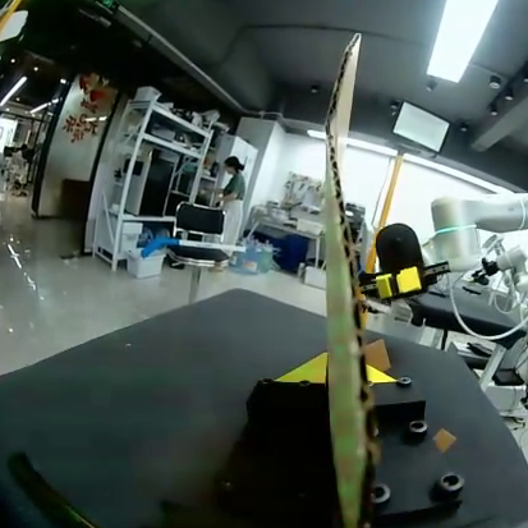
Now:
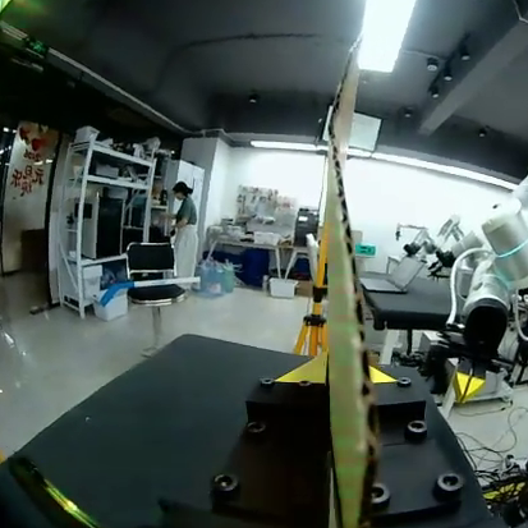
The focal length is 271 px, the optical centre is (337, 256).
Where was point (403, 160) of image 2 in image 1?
[455, 173]
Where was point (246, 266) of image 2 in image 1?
[284, 251]
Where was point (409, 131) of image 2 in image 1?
[463, 144]
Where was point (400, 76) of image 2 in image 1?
[464, 88]
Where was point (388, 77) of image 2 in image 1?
[453, 87]
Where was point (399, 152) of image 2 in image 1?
[452, 165]
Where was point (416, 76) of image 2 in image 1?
[478, 91]
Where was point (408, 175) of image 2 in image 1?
[457, 188]
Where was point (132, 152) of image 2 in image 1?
[190, 120]
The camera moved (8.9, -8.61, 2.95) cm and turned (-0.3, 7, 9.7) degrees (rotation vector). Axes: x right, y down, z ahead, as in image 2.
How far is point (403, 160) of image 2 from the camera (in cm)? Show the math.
Match in image 1: (455, 173)
Lens distortion: too large to triangulate
Depth ≈ 471.4 cm
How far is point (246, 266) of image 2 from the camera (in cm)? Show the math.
Match in image 1: (284, 251)
Lens distortion: small
Without the rotation = (284, 251) rotated by (0.3, -7, -9.7) degrees = (249, 262)
Shift in y = 262 - 266 = -4 px, too small to triangulate
Depth ≈ 436.6 cm
